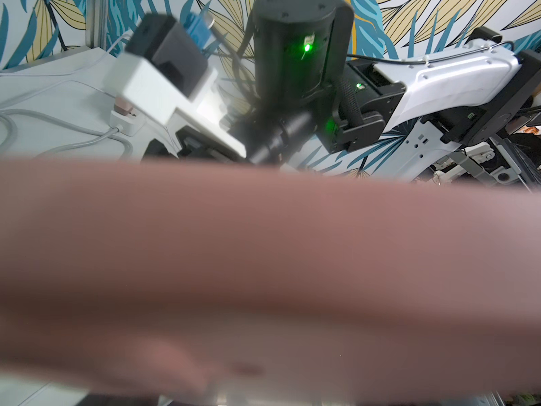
From the viewpoint of this photo, the point at x=151, y=91 is 4.3 inches away.
From the lens, the point at x=179, y=61 is about 4.5 inches away.
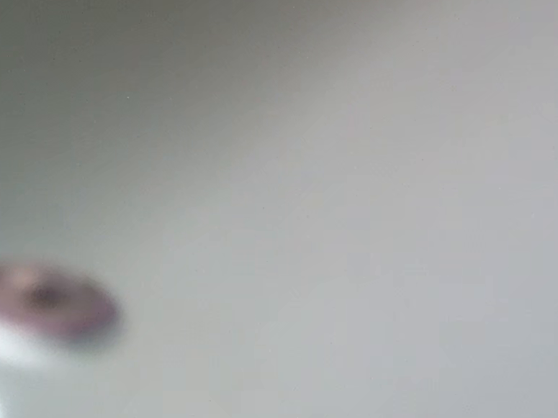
From the viewpoint of this photo, the point at x=363, y=137 is 1.4 inches away.
From the lens, the point at x=319, y=280 is about 1.5 inches away.
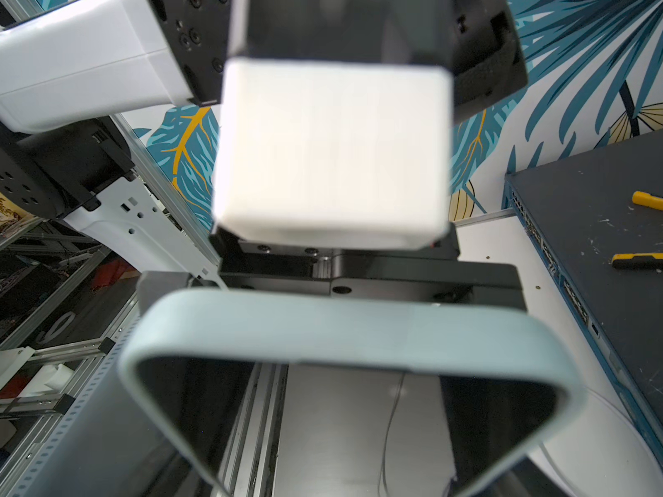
From the viewpoint of this photo, the point at x=67, y=476 is 18.8 inches away.
From the lens, the point at x=524, y=249 is about 17.9 inches away.
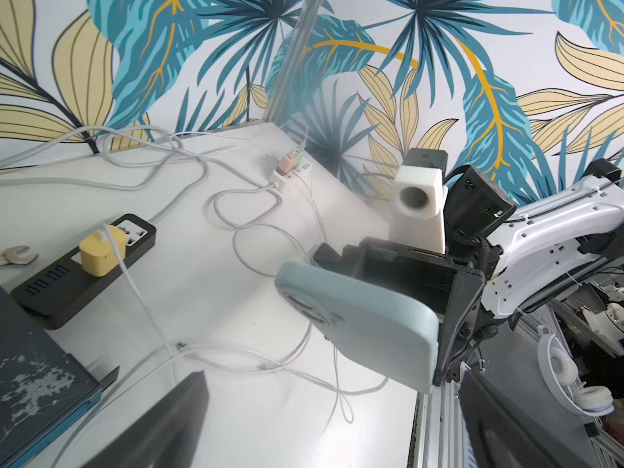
From the viewpoint of this photo, the point at x=319, y=63 is 31.1 inches away.
From the lens, the point at x=214, y=401 is about 13.4 inches away.
